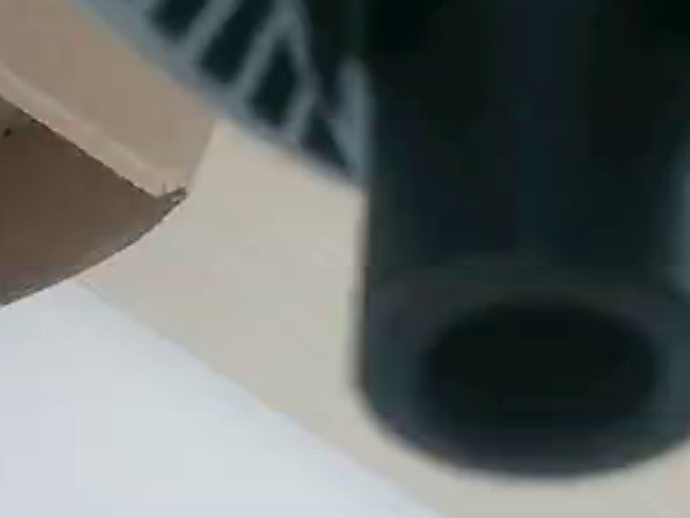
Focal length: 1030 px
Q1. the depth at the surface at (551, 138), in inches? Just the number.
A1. 4.1

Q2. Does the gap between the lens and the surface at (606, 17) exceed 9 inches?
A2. no

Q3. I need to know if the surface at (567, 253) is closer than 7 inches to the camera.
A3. yes

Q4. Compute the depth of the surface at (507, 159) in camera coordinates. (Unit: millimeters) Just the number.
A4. 103

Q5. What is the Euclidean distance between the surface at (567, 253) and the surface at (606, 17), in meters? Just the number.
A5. 0.028

